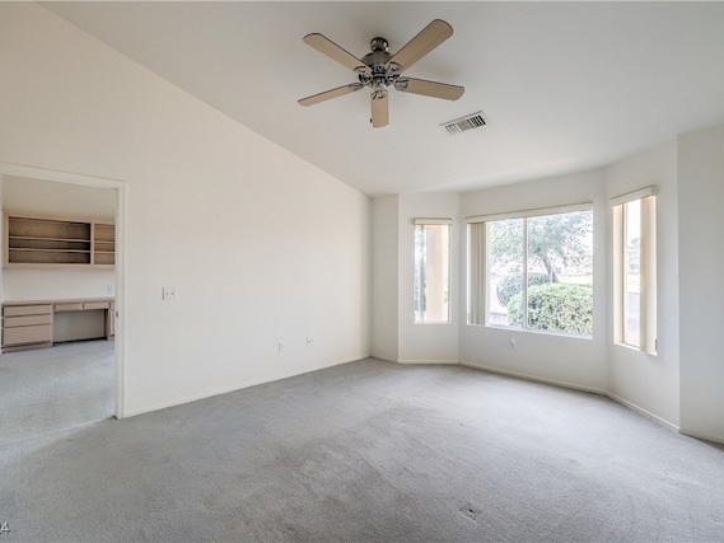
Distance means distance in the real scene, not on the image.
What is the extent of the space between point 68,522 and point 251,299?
2624 mm

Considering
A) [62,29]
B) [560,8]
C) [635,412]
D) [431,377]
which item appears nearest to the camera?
[560,8]

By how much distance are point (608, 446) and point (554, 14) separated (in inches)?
123

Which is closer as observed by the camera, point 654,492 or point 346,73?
point 654,492

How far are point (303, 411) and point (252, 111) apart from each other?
3.17 m

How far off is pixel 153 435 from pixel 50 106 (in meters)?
2.88

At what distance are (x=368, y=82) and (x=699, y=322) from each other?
334 cm

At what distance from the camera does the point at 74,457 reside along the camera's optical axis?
2.61m

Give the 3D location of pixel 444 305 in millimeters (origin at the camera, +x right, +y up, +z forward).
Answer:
(1220, -511, 5577)

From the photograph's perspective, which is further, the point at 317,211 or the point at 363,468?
the point at 317,211

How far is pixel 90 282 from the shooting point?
677cm

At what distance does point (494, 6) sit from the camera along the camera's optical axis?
7.65ft

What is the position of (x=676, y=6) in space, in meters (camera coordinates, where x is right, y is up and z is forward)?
(1.76, 1.49, 2.17)

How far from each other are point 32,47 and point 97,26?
0.53 metres

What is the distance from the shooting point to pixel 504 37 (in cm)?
254

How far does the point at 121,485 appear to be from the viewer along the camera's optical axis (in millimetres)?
2290

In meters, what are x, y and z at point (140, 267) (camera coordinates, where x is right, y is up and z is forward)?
(-2.12, 0.04, 3.44)

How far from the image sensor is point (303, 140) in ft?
14.4

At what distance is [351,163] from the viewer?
4.77 metres

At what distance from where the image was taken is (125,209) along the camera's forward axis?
133 inches

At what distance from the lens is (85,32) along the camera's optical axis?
3.13m

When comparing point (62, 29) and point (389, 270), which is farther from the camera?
point (389, 270)

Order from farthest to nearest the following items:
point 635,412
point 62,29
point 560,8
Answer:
point 635,412
point 62,29
point 560,8
